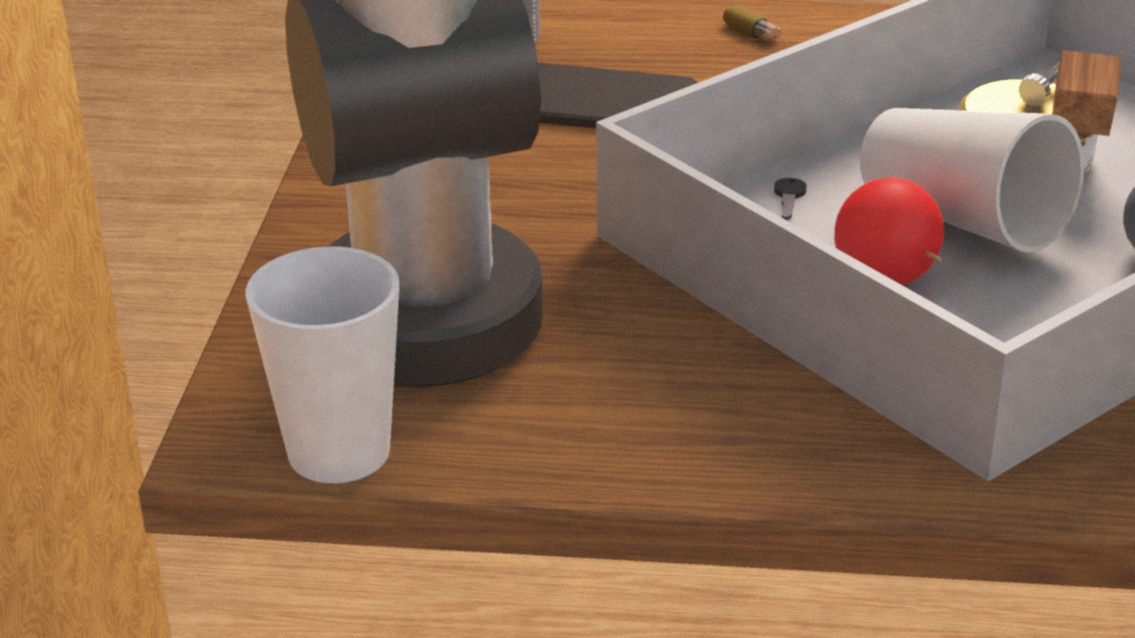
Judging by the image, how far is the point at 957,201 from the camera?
1.065 meters

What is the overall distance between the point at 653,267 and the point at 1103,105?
283 millimetres

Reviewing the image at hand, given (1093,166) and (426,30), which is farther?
(1093,166)

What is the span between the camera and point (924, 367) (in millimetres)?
934

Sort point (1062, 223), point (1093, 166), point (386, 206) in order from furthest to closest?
point (1093, 166), point (1062, 223), point (386, 206)

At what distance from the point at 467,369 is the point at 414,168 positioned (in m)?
0.112

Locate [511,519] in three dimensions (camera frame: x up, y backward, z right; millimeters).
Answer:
(-96, -918, -27)

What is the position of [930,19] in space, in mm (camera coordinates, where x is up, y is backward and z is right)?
(192, -1225, 233)

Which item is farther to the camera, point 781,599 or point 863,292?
point 781,599

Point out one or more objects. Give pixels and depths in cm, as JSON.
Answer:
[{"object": "plug", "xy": [750, 23], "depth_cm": 133.8}, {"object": "cup", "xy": [975, 167], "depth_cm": 104.9}]

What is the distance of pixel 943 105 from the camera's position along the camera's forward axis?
1249mm

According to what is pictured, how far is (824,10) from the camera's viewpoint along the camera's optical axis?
138.3 cm

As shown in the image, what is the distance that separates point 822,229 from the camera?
3.678ft

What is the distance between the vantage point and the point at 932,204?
104.3 cm

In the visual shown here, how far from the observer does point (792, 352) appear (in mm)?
1014

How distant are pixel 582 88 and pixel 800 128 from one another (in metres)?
0.159

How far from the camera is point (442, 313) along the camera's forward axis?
993mm

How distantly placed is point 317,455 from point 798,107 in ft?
1.369
